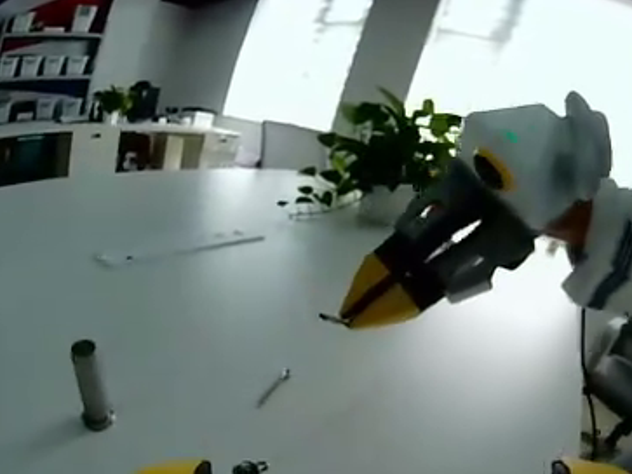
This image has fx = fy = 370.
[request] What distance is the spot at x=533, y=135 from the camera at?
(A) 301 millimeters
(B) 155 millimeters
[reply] B
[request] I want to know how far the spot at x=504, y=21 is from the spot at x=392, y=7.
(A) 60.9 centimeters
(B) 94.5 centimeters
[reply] B
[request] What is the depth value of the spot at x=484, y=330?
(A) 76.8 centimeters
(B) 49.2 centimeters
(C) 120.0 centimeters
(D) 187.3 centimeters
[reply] B
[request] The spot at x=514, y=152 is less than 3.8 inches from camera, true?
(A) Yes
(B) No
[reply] B
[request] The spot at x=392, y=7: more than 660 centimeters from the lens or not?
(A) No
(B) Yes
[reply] A
